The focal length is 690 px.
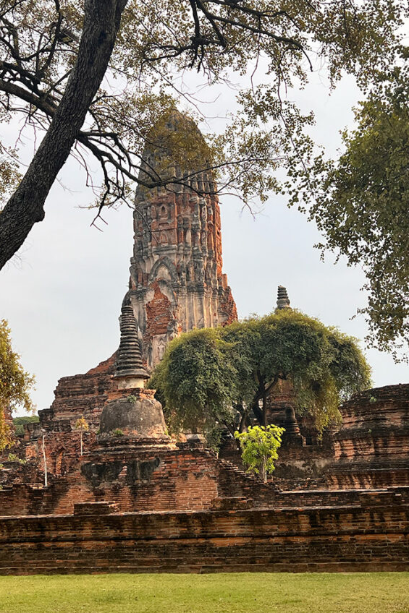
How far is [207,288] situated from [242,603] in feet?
127

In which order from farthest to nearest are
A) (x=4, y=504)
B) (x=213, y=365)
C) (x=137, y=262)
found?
1. (x=137, y=262)
2. (x=213, y=365)
3. (x=4, y=504)

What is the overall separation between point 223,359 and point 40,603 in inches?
951

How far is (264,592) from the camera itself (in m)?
6.90

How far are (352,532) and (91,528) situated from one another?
3.53 metres

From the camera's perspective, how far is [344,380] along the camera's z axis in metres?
32.0

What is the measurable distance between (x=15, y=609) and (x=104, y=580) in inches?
72.4

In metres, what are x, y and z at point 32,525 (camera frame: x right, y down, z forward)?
(-2.42, 3.09, 9.80)

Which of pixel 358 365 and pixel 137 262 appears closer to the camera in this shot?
pixel 358 365

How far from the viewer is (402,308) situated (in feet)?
25.4

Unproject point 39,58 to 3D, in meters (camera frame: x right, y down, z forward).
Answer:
(-2.14, -3.21, 8.92)

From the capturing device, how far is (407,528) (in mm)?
8452

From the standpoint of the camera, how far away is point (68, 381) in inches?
1614

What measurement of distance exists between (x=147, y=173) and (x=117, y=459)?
9278 mm

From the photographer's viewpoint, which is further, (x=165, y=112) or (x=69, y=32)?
(x=165, y=112)

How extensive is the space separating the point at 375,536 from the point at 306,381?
23362 millimetres

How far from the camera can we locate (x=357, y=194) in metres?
7.25

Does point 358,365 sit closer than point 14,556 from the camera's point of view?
No

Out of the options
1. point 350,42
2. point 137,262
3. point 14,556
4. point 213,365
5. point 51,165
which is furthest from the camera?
point 137,262

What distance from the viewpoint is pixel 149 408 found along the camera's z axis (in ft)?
60.0

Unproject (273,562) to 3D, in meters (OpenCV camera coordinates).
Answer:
(0.87, 3.21, 8.67)

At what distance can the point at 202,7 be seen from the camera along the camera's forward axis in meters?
8.17

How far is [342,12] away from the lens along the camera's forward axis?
327 inches
